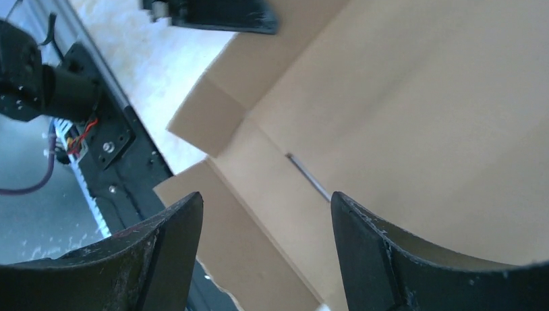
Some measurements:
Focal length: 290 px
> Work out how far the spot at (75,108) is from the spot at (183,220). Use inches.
Approximately 13.5 in.
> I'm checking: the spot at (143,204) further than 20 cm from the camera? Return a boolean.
True
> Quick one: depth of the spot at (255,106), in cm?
About 30.3 cm.
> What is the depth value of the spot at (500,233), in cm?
Roughly 20.6 cm.
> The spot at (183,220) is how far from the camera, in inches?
About 4.5 in.
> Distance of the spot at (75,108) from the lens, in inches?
Roughly 14.5 in.
